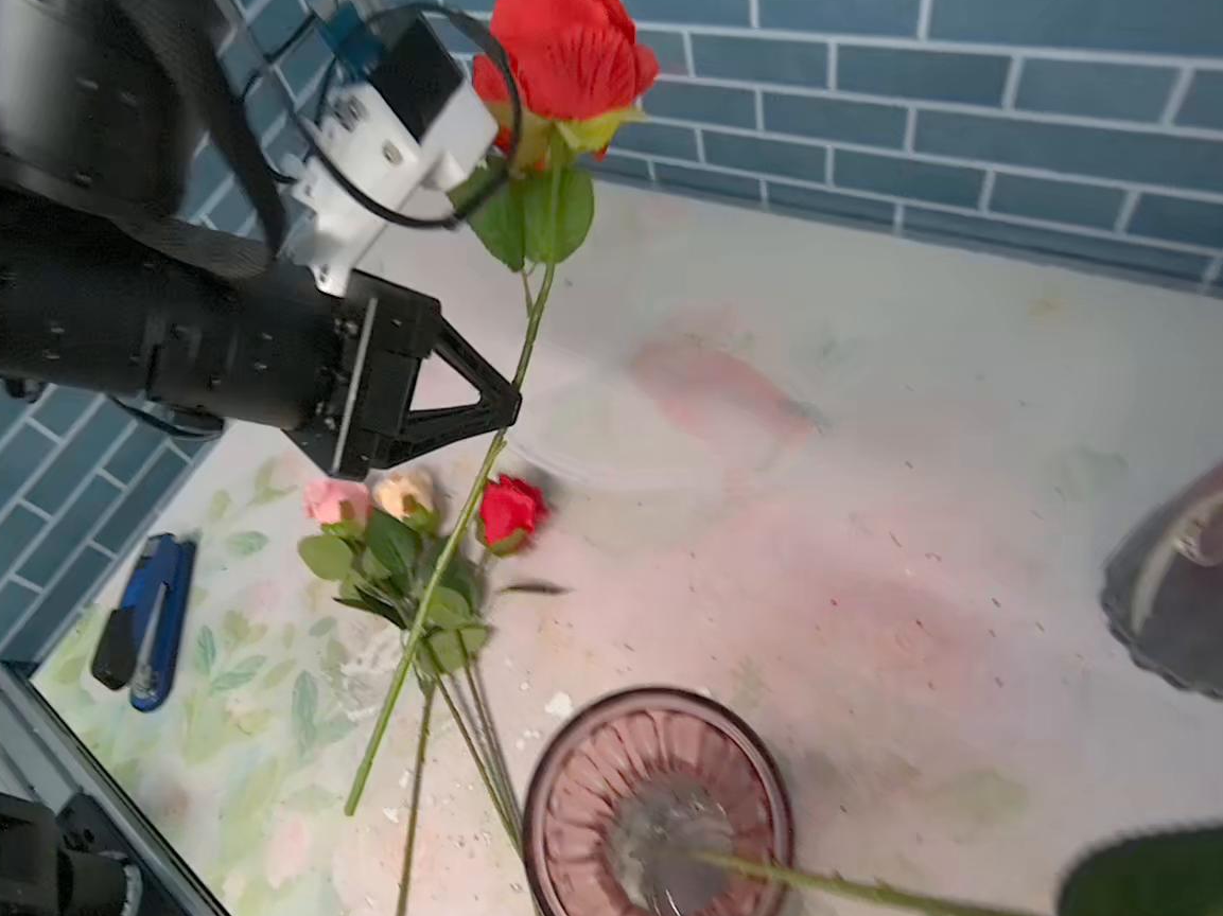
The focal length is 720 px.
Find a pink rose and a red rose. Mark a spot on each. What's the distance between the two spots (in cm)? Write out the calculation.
Pink rose: at (337, 503), depth ≈ 60.9 cm
Red rose: at (563, 30), depth ≈ 25.5 cm
Difference across the image ≈ 22.2 cm
Depth difference = 60.9 − 25.5 = 35.4 cm
Distance = √(difference across the image² + depth difference²) = √(22.2² + 35.4²) = 41.8 cm
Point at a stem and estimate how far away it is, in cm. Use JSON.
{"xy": [429, 692], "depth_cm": 55.2}
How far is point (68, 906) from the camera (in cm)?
48.7
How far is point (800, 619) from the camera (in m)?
0.49
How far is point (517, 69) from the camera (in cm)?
25.8
